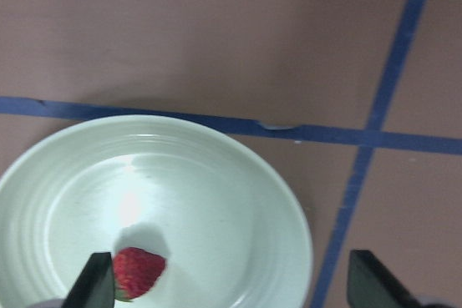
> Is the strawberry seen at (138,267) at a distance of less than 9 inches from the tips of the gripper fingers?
yes
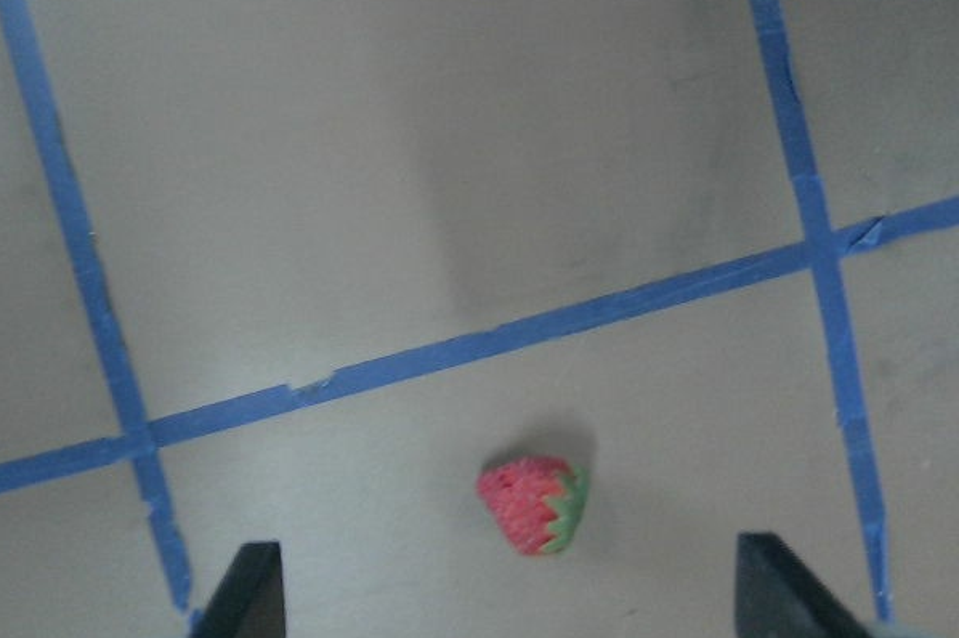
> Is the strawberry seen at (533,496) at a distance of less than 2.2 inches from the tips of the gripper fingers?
no
